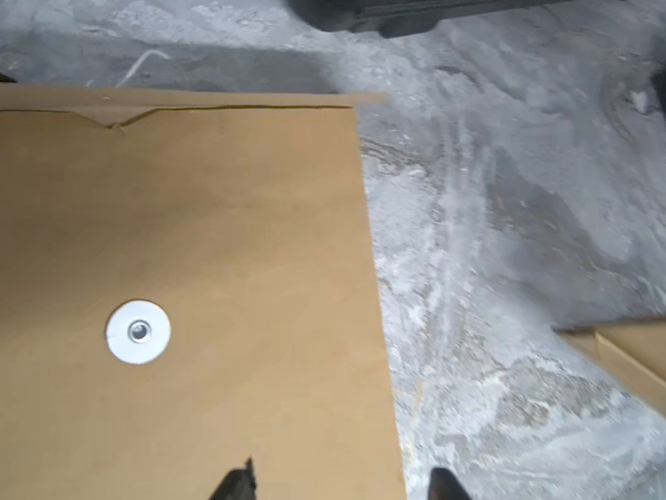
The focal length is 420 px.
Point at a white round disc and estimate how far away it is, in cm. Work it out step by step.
Location: (137, 328)
Endpoints: (138, 300), (138, 363)
Apparent size = 363 - 300 = 63 px
Physical size ≈ 2.5 cm
Distance = focal length · physical size / apparent size = 420 · 2.5 / 63 = 16.7 cm
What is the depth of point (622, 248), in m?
0.342
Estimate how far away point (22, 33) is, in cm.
16.3
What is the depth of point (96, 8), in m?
0.175
